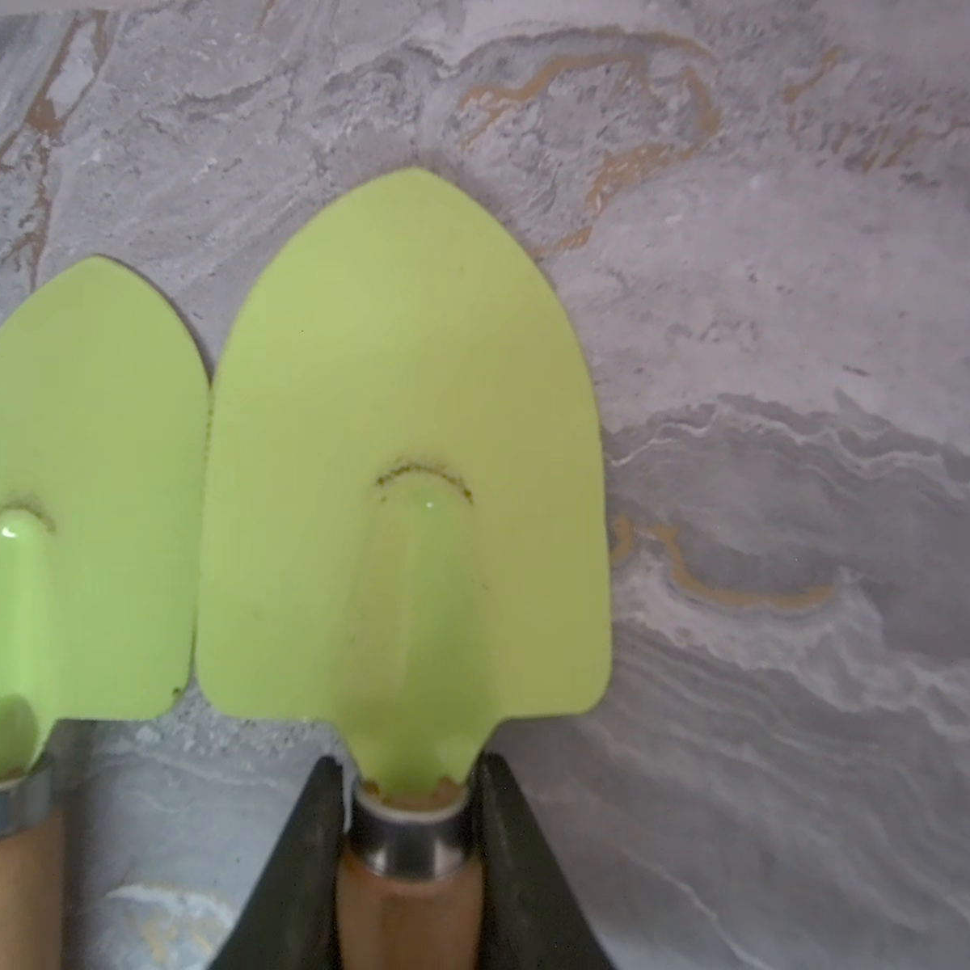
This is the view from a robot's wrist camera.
[INFO] the shovel at pixel (40,628) vertical misalignment, end effector frame: up 1.9 centimetres
[INFO] the shovel at pixel (40,628) horizontal offset from tool tip: left 7.1 centimetres
[INFO] the shovel at pixel (40,628) depth along approach from the jaw tips: 1.6 centimetres
